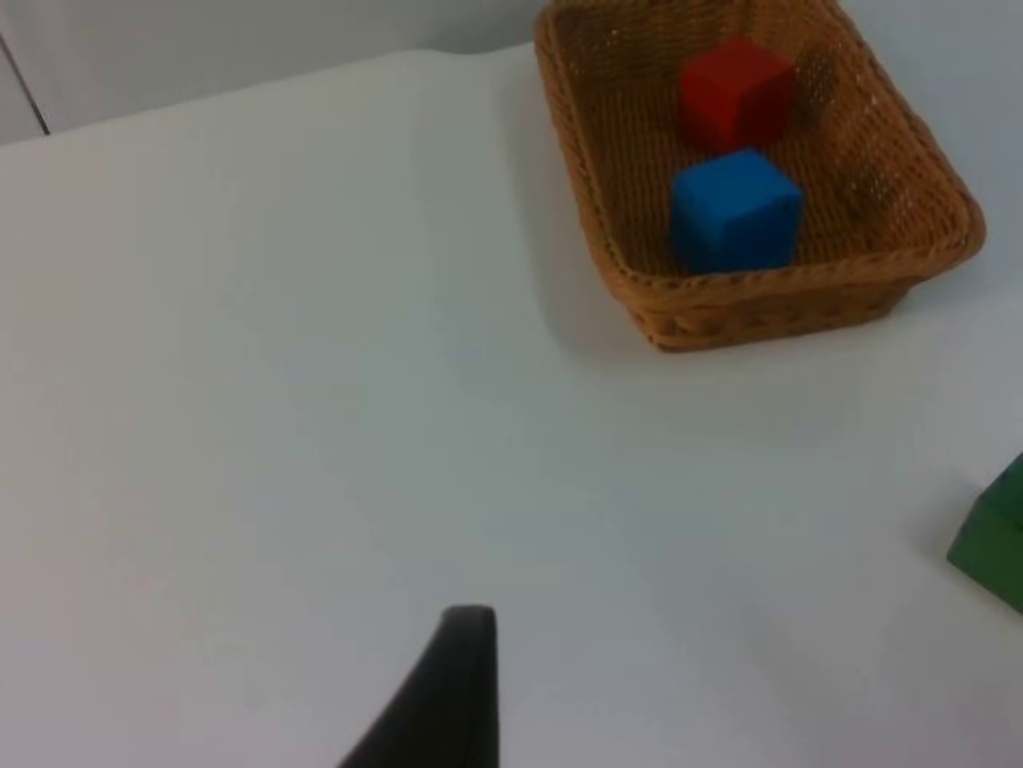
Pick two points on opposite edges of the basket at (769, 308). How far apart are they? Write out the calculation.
Actual size ≈ 19.9 cm
Opposite edges: (571, 186), (922, 123)
Apparent size = √((922 − 571)² + (186 − 123)²) = 357 px
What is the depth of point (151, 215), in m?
0.626
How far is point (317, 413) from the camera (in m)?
0.514
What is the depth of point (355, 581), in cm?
44.9
